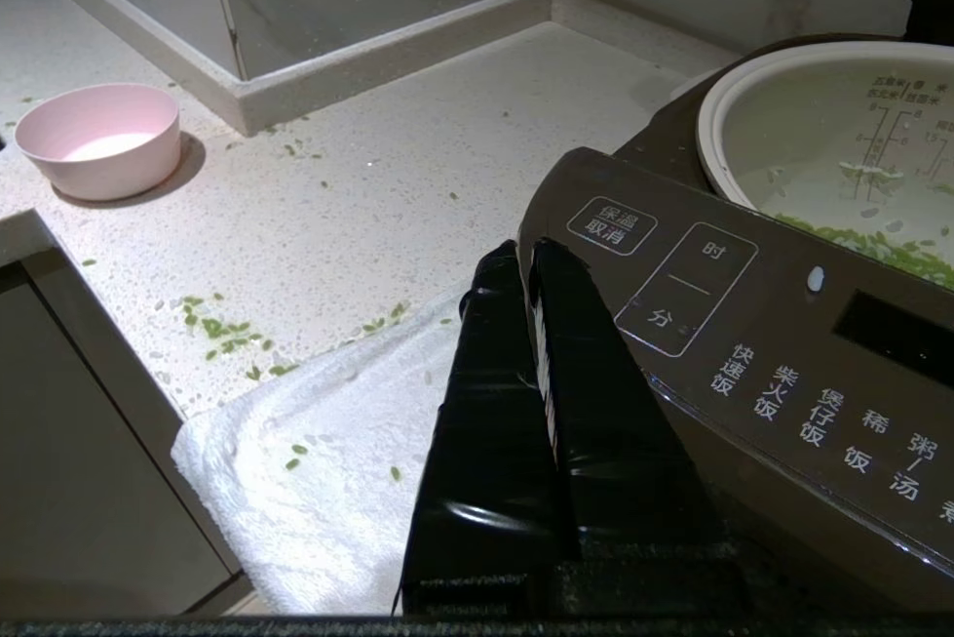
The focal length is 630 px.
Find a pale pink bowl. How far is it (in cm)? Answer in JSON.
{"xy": [98, 136], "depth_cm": 53.3}
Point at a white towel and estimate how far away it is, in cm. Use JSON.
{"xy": [311, 521], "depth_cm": 30.6}
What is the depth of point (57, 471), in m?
0.65
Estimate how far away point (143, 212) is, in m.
0.48
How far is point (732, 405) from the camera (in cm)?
14.0
